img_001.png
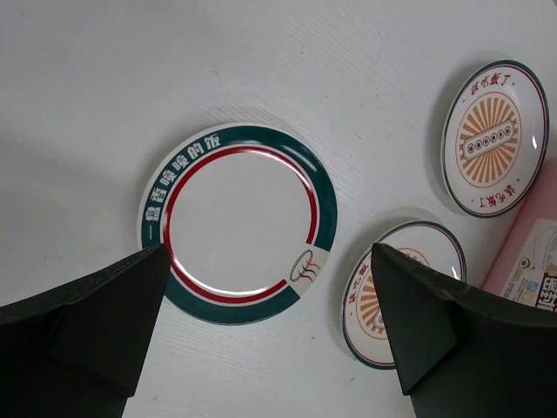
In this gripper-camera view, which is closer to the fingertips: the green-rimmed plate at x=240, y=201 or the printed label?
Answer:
The green-rimmed plate.
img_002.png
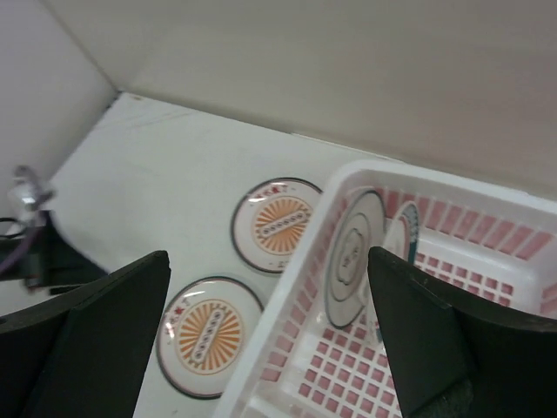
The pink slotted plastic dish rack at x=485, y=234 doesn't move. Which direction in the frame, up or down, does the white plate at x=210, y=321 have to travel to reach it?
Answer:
Up.
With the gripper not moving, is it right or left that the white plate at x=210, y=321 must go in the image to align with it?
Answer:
Right.
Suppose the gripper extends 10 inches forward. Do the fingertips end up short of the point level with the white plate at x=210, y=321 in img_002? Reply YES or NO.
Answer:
NO.
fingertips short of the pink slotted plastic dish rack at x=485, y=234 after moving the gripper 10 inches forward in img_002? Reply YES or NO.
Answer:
NO.
